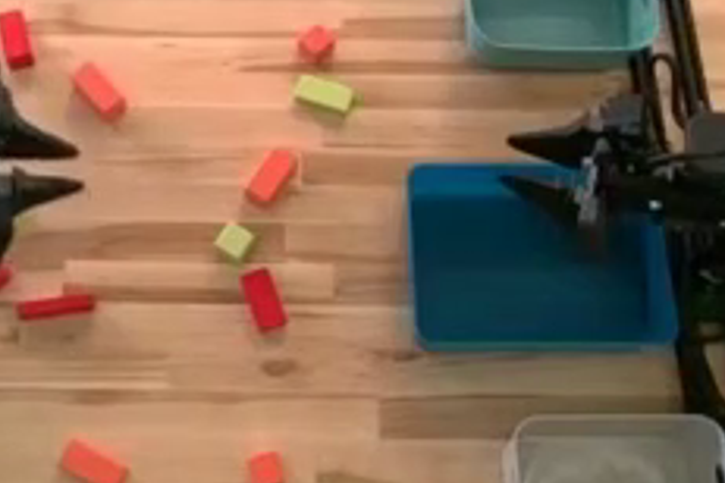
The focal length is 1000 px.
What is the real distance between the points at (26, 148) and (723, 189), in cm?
58.2
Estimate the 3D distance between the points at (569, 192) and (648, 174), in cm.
6.9
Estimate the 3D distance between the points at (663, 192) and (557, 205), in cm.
9.0
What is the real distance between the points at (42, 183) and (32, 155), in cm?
5.2
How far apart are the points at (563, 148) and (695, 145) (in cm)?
15.9
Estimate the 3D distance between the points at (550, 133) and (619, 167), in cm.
10.6
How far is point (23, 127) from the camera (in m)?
0.87
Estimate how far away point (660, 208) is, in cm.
87.2
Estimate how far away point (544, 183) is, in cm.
89.2
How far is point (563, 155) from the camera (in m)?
0.95
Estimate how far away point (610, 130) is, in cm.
84.4
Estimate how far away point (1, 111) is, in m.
0.79
